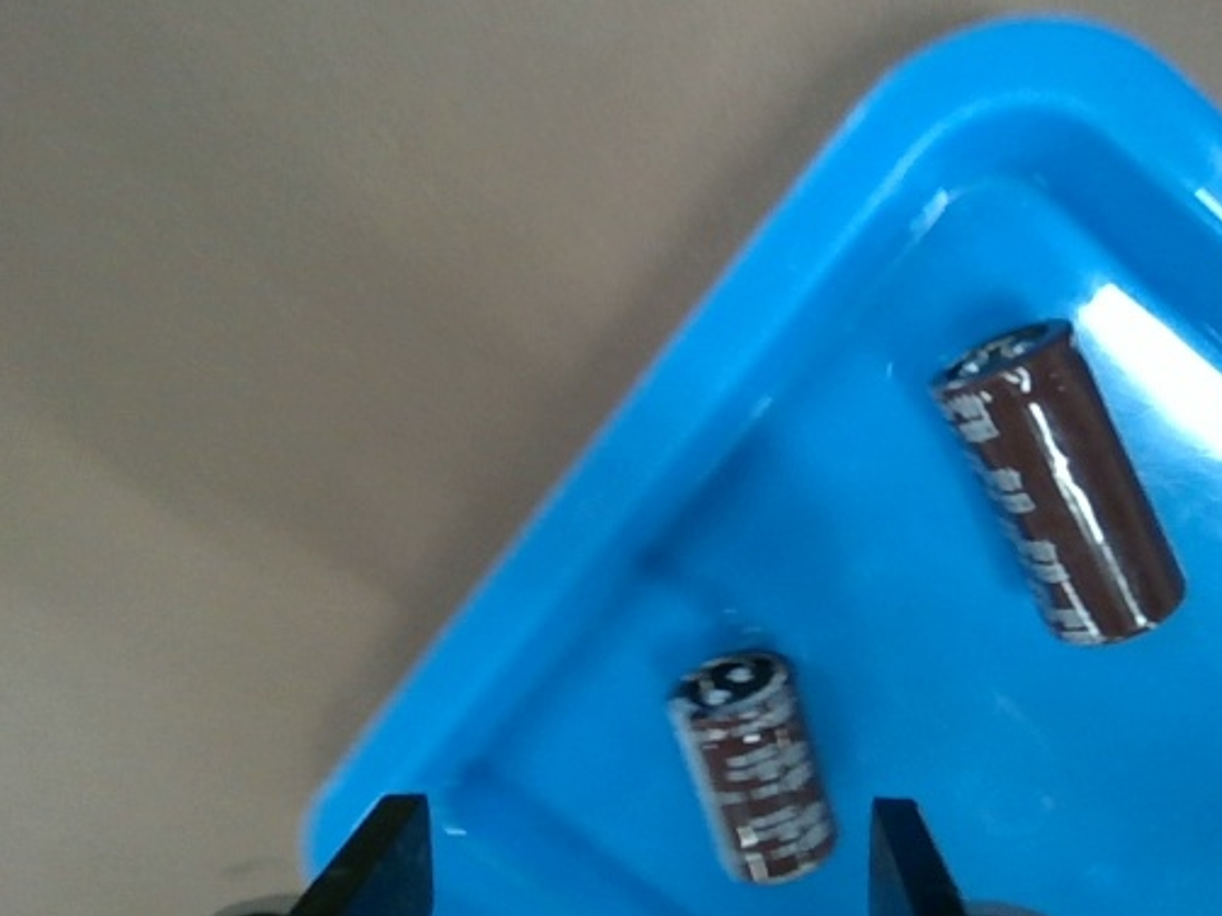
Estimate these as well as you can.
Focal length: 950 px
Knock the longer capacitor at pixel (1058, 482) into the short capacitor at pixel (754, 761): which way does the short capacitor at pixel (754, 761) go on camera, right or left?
Left
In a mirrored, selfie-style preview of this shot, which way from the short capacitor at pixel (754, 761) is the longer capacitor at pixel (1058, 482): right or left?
Left
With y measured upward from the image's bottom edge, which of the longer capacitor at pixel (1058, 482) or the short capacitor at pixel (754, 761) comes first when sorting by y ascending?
The short capacitor
